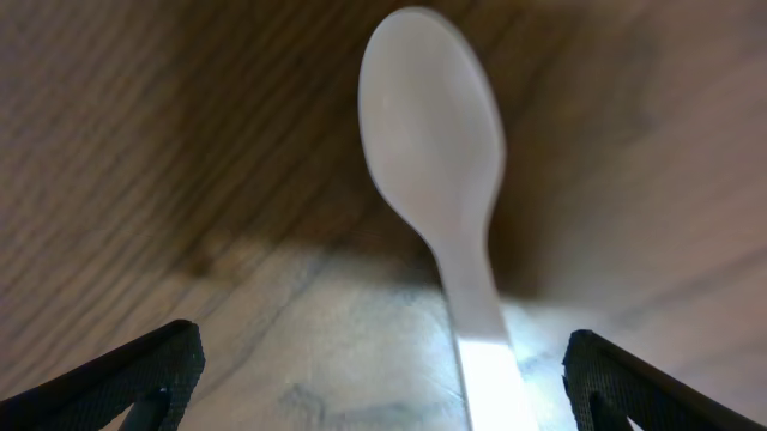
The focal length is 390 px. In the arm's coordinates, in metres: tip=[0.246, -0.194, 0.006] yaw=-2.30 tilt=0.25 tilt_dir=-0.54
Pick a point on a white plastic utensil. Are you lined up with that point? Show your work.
White plastic utensil: pixel (429, 120)
Spot straight below the gripper: (383, 317)
Offset right in the picture ≈ 0.011 m
Offset up in the picture ≈ 0.057 m
Picture right, in the arm's axes = (cos(yaw), sin(yaw)) = (cos(-2.30), sin(-2.30)) = (-0.666, -0.746)
Picture up, in the arm's axes = (-sin(yaw), cos(yaw)) = (0.746, -0.666)
Move = offset right * picture right + offset up * picture up = 0.011 * (-0.666, -0.746) + 0.057 * (0.746, -0.666) = (0.035, -0.046) m
Goal = tip + move = (0.246, -0.194) + (0.035, -0.046) = (0.281, -0.240) m
Distance to move = sqrt(0.035^2 + (-0.046)^2) = 0.058 m
Lined up (within 0.02 m)? 0.058 >= 0.02, so no
